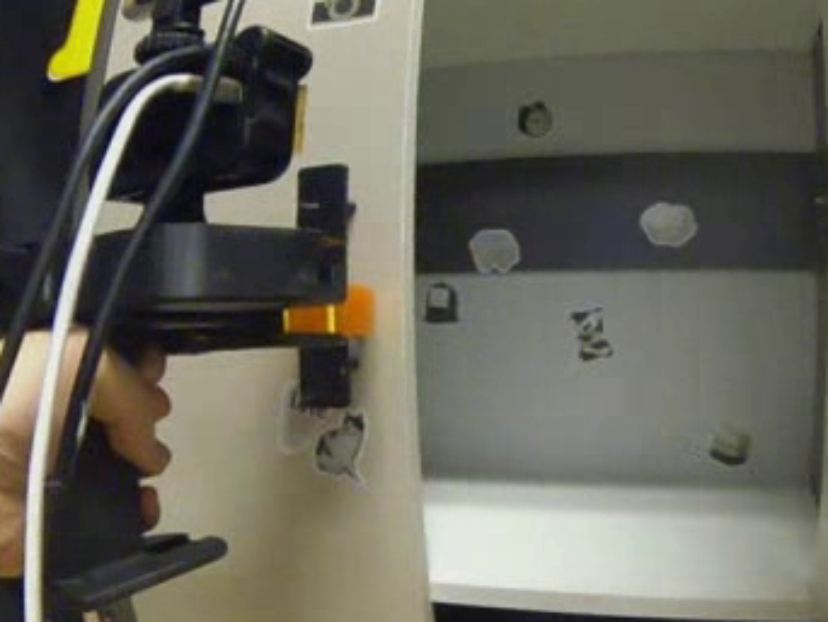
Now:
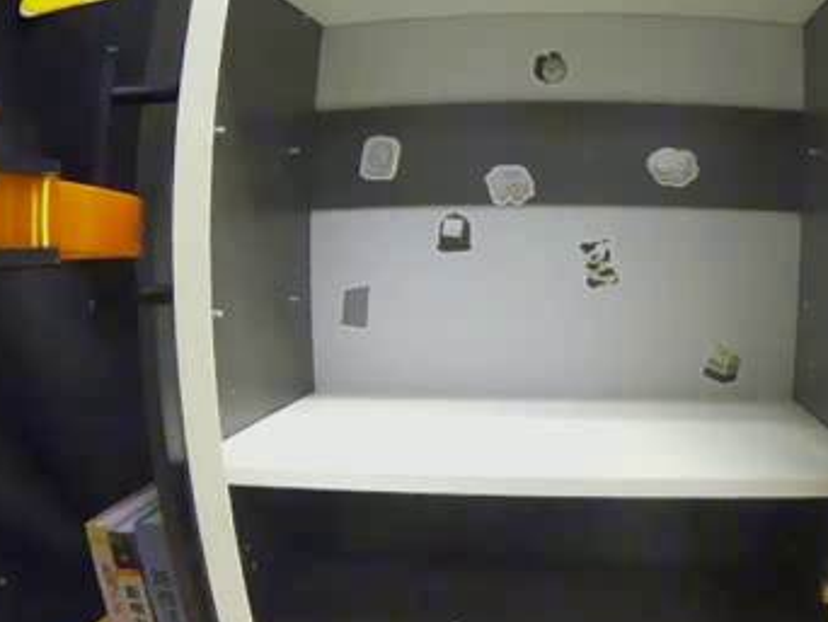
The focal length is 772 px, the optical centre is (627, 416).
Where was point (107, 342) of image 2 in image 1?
hidden
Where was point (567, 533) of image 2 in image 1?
[564, 621]
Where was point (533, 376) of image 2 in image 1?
[525, 454]
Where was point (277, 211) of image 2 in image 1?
hidden
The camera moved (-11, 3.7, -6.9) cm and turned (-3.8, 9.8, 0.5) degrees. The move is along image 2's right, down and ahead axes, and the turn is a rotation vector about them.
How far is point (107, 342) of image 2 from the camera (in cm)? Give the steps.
Match in image 1: hidden, so can't triangulate
Depth: about 79.6 cm
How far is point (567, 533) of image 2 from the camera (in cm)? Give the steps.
Match in image 1: (564, 621)
Lens distortion: too large to triangulate
Depth: about 72.5 cm
